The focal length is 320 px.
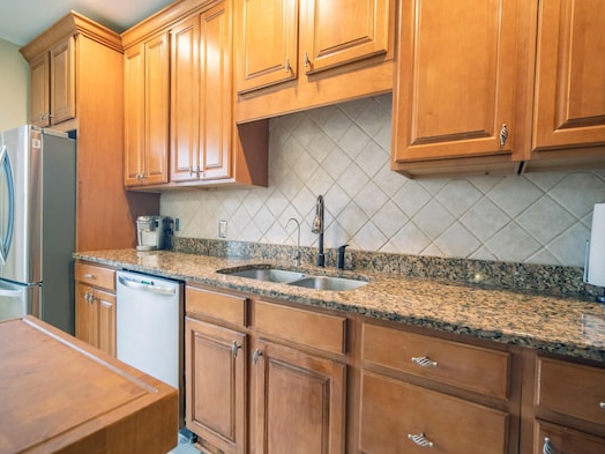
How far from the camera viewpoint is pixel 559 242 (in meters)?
1.24

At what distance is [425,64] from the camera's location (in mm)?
1218

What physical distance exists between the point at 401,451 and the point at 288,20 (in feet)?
6.15

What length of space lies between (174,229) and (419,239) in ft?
6.56

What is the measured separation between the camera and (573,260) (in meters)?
1.21

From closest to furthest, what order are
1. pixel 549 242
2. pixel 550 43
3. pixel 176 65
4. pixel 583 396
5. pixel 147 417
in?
1. pixel 147 417
2. pixel 583 396
3. pixel 550 43
4. pixel 549 242
5. pixel 176 65

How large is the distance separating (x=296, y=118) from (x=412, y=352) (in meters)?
1.54

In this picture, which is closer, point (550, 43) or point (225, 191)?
point (550, 43)

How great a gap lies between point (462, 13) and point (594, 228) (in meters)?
0.89

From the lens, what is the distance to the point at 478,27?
1.11 meters

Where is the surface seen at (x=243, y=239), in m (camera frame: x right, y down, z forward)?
(-0.41, 0.09, 2.26)

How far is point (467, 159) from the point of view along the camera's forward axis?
117 centimetres

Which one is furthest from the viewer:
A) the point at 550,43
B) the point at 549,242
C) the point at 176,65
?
the point at 176,65

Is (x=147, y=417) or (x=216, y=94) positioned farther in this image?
(x=216, y=94)

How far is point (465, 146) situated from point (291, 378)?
3.61ft

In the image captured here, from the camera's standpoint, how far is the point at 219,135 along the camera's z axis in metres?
1.97

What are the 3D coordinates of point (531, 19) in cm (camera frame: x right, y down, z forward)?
(75, -68, 102)

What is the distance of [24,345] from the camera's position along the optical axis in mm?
738

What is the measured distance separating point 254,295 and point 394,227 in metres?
0.79

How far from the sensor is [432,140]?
1.21m

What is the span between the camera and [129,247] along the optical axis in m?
2.72

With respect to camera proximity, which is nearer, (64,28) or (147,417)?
(147,417)

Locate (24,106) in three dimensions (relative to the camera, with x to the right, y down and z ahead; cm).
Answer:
(-235, -102, 287)
